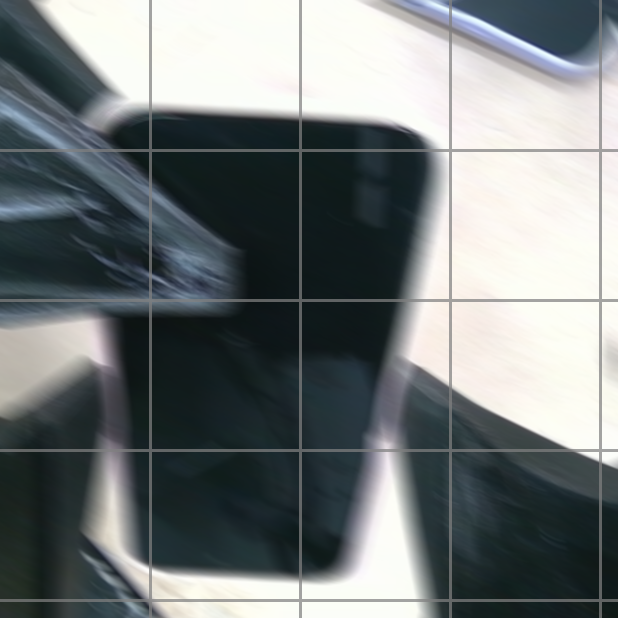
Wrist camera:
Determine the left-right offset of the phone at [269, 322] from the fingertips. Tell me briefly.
About 0.4 centimeters to the right, I think.

